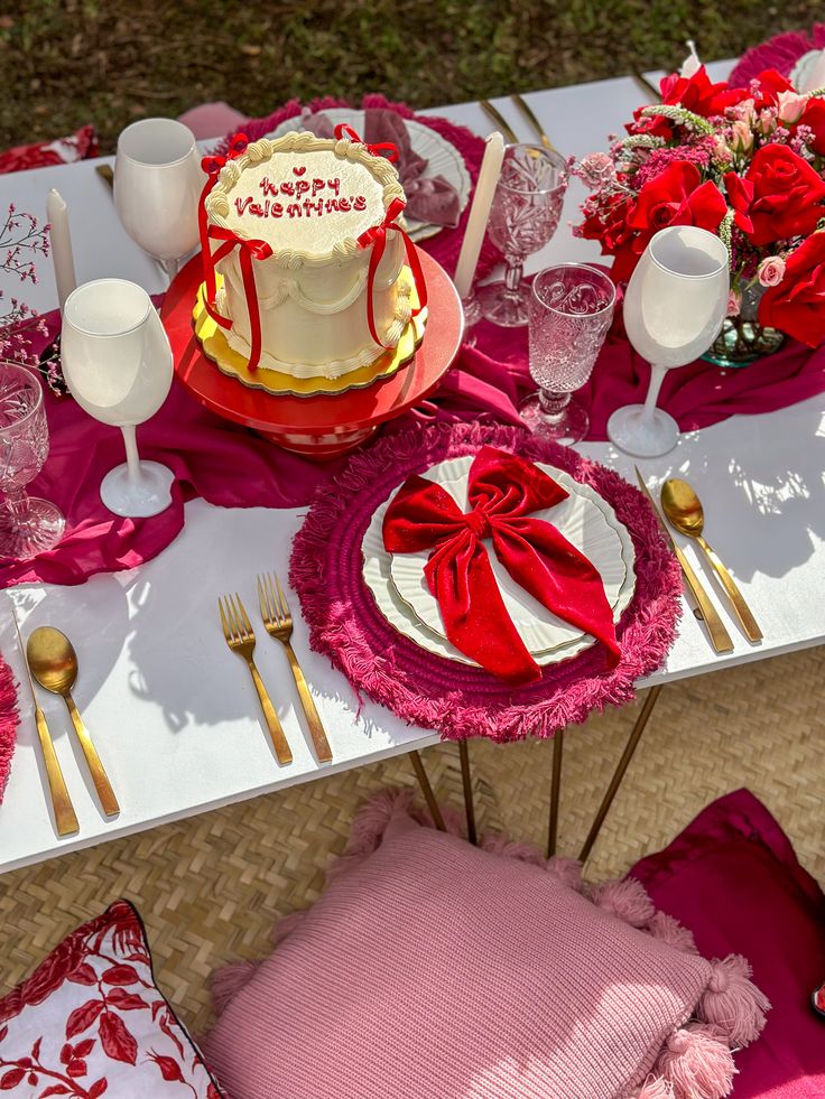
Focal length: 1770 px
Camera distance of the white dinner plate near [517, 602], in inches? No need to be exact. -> Approximately 66 inches.
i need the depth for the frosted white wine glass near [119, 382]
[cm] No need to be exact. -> Approximately 163 centimeters.
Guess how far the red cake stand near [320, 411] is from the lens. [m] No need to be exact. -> Approximately 1.70 meters.
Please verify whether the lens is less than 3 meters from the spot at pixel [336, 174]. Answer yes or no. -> Yes.
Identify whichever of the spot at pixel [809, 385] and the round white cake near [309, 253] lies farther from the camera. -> The spot at pixel [809, 385].
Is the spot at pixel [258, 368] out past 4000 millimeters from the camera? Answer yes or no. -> No.
